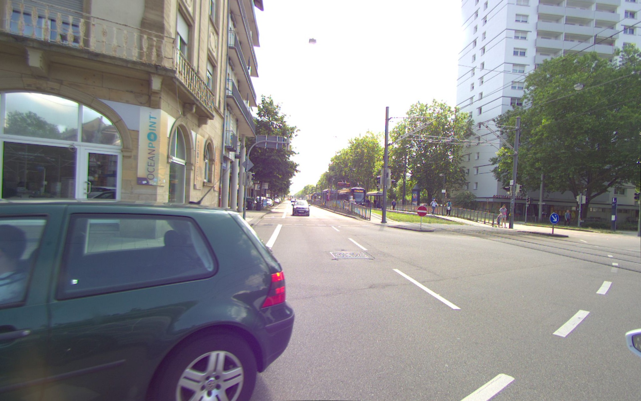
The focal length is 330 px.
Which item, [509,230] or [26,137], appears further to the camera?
[509,230]

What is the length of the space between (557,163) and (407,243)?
37510mm

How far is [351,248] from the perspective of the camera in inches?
420

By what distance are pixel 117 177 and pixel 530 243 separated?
14605 mm

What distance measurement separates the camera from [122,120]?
9.42 m

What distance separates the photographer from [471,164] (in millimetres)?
64442

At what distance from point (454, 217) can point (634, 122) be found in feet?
72.3

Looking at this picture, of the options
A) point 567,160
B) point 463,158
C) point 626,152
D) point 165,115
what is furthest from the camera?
point 463,158

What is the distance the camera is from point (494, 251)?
10347 millimetres

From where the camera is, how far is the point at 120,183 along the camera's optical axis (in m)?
9.46

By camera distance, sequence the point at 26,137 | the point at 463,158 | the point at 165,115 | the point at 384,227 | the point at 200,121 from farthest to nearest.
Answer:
the point at 463,158, the point at 384,227, the point at 200,121, the point at 165,115, the point at 26,137

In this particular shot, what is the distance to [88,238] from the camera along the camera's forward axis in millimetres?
2007

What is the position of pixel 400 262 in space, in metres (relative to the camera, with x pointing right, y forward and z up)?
(1.95, 8.24, -1.43)

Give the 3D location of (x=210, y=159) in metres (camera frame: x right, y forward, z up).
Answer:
(-5.65, 16.56, 2.08)

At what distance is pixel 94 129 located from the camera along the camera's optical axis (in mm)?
9308

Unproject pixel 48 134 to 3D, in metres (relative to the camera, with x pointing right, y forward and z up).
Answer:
(-7.36, 8.82, 1.75)

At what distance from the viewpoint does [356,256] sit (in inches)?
356

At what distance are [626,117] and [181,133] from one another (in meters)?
42.5

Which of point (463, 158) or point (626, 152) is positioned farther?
point (463, 158)

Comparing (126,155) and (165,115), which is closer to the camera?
(126,155)

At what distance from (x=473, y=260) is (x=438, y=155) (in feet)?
190

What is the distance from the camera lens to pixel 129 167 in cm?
956

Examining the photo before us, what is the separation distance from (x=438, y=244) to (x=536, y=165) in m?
46.2
